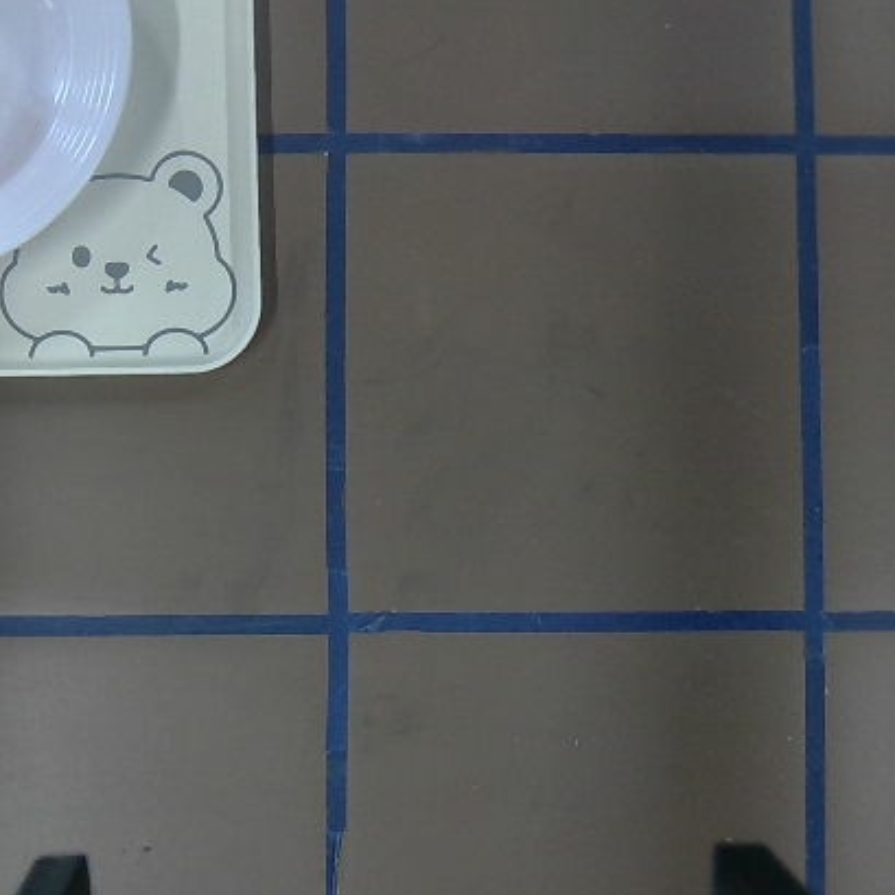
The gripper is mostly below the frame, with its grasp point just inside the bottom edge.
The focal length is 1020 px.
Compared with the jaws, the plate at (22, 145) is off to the left.
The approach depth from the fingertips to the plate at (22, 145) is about 36.5 centimetres.
